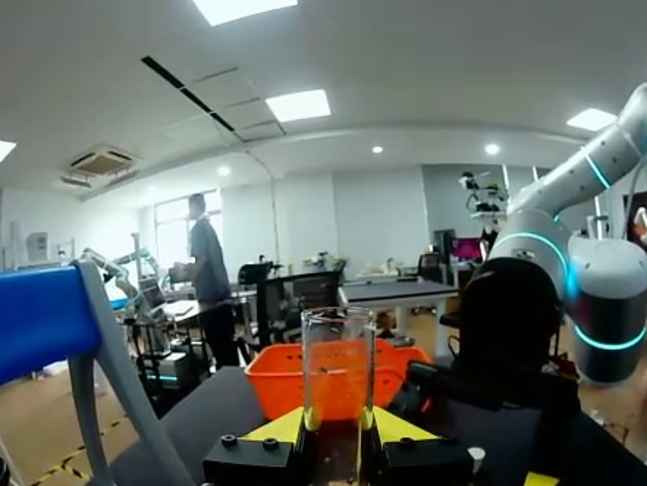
Question: What distance separates point <257, 99> from the camera? Measure in feet.
Answer: about 9.4 feet

Question: Let me know the depth of point <181, 344>. Measure in feet.
Answer: about 8.7 feet

Question: closest to cam between point <286, 179> and the tube at pixel <336, 369>?
Answer: the tube at pixel <336, 369>

Question: From where this photo was taken, how far away is point <464, 128>? Measure in feet.
Answer: about 11.9 feet

